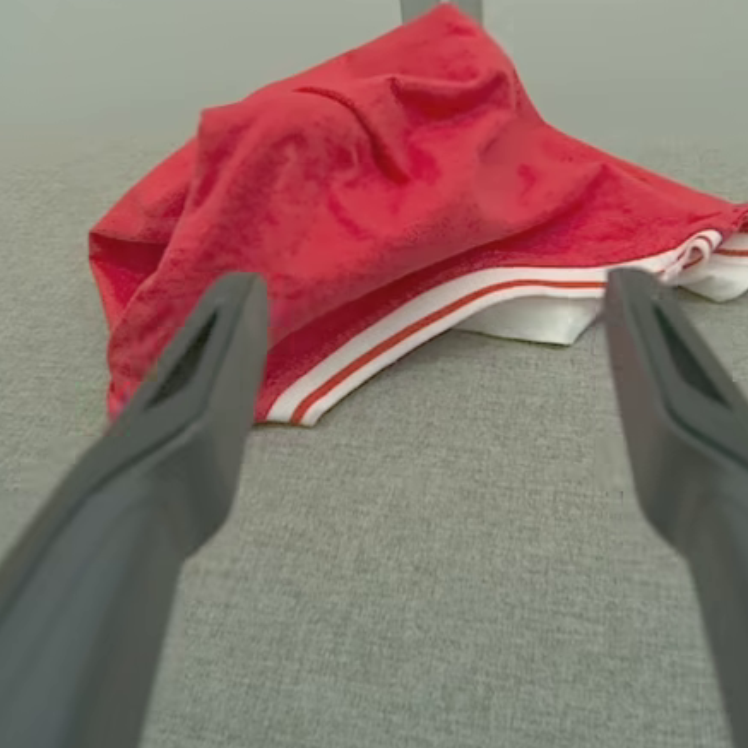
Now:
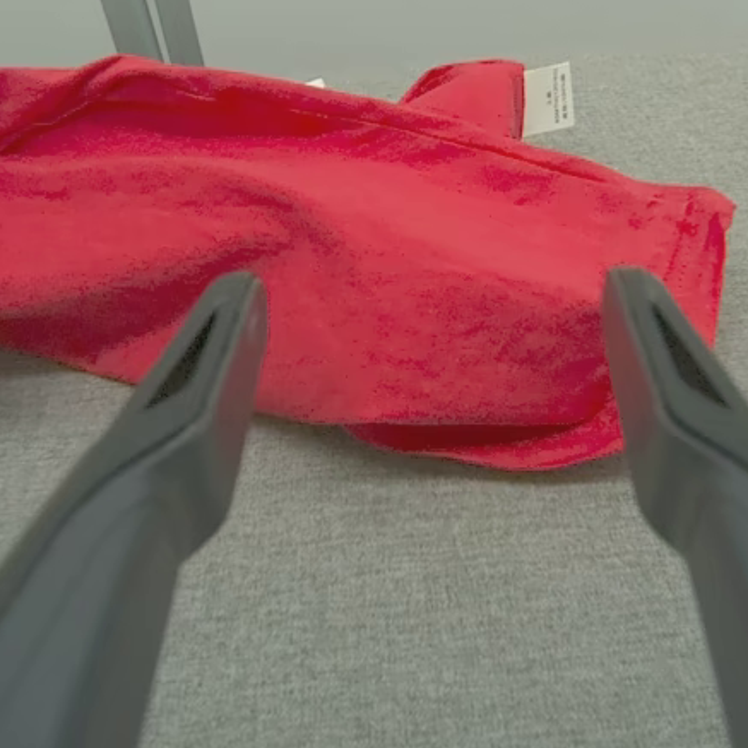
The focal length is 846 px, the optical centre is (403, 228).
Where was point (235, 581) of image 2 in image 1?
[634, 624]
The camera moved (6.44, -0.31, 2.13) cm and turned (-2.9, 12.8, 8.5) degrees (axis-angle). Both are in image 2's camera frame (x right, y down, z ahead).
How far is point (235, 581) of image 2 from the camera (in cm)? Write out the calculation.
Same point in image 1: (634, 624)
Lens distortion: small
With the camera's turn undone = (634, 624) rotated by (2.9, -12.8, -8.5) degrees = (486, 536)
Parallax in x = 486 − 235 = 251 px
Pixels from centre = 486 − 403 = 83 px
Depth = (focal length × move right − pixels from centre × move ahead) / parallax = (846 × 6.44 − 83 × 2.13) / 251 = (5448.24 − 176.79) / 251 = 5271.45 / 251 = 21.0 cm
